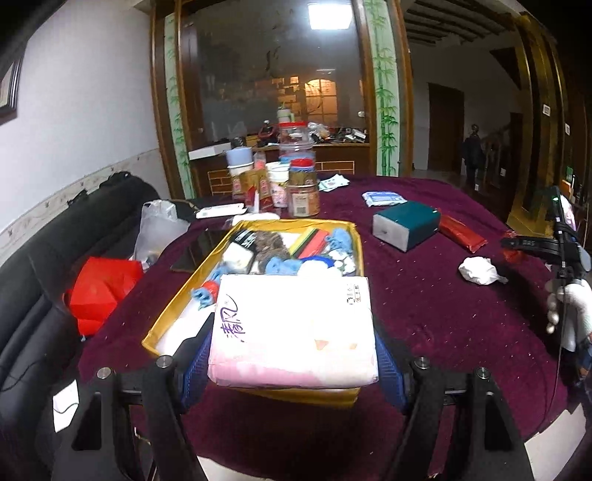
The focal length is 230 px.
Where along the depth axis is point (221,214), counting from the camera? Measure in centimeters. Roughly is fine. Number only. 57
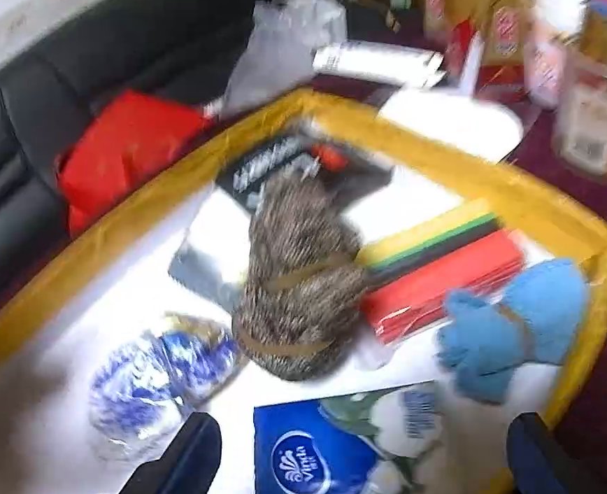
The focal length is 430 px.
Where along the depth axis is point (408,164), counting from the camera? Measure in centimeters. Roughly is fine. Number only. 24
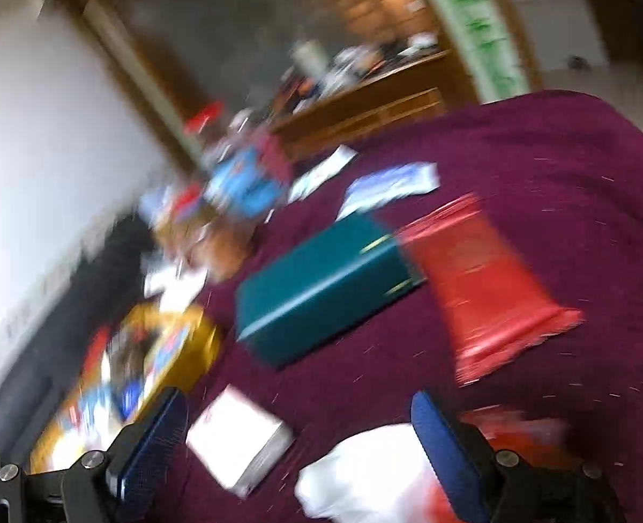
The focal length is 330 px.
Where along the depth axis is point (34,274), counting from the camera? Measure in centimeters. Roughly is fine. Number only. 113
